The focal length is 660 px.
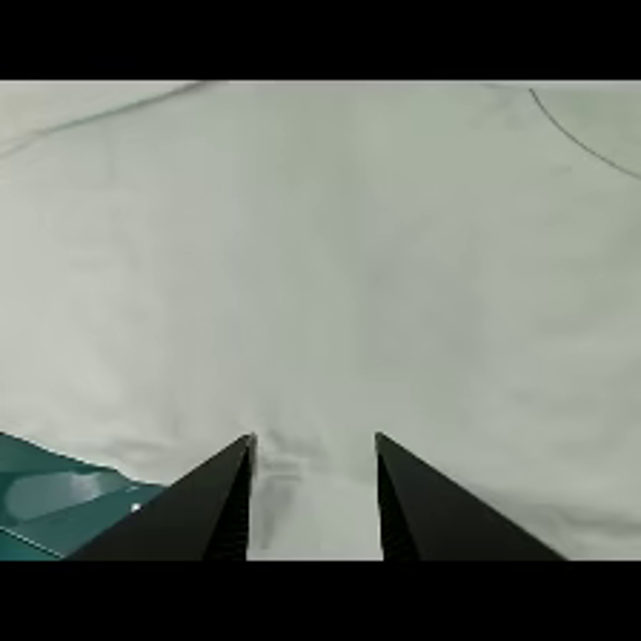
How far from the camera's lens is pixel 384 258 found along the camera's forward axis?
0.980 feet

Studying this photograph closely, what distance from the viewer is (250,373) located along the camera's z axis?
0.363 meters

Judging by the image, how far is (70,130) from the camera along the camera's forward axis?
0.394 m

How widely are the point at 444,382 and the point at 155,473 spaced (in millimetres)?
216

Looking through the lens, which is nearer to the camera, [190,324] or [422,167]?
[422,167]

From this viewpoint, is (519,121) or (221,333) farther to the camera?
(221,333)

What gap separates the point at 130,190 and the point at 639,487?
0.298m

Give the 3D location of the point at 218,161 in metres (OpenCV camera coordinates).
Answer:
(-0.031, -0.100, 0.339)

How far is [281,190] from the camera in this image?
0.321 metres

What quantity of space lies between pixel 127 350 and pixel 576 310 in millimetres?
266

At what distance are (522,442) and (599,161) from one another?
11.7 cm

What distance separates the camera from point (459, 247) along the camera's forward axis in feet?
0.911

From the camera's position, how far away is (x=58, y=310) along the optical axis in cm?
44.6

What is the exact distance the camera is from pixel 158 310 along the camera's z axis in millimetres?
393

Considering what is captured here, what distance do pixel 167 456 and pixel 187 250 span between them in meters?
0.136

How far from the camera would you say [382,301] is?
306mm

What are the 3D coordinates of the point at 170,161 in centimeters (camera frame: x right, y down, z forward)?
(-5.9, -10.6, 35.7)

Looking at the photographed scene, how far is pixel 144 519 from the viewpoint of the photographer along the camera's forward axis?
0.388 ft

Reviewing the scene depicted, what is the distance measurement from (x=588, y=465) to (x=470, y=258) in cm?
9.7

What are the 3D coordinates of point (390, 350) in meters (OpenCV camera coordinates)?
(0.053, -0.003, 0.309)
